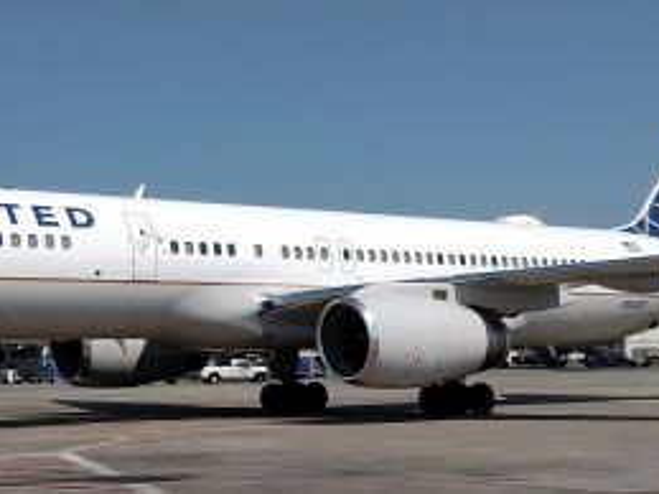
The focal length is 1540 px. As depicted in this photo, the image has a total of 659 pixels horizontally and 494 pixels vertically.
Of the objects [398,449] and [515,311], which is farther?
[515,311]

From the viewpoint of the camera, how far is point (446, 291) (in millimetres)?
23559

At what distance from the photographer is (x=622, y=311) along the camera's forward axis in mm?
28416

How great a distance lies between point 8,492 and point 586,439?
810 centimetres

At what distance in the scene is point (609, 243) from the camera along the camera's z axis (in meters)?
31.3

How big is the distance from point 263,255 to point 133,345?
10.1ft

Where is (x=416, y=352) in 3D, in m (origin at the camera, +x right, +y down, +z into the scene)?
(1.21, 1.48, 21.45)

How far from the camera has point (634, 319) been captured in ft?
94.7

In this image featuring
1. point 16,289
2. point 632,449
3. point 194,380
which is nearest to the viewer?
point 632,449

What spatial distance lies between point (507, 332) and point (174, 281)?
201 inches

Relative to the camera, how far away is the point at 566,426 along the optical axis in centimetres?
2098

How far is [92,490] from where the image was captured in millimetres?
12303

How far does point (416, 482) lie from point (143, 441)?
660 centimetres

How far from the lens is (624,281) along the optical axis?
23.8 meters

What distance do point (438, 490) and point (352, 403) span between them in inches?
747

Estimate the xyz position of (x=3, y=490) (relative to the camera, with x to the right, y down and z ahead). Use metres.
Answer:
(-2.62, 1.95, 12.42)

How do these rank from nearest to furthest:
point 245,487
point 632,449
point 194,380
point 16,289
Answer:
point 245,487, point 632,449, point 16,289, point 194,380

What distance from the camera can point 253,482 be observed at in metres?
12.9

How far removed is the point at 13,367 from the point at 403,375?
5328 centimetres

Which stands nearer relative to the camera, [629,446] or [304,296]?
[629,446]

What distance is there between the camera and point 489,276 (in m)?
22.8

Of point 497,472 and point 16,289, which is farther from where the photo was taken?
point 16,289

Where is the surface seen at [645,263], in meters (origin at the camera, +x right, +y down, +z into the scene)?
(4.61, 0.24, 22.36)
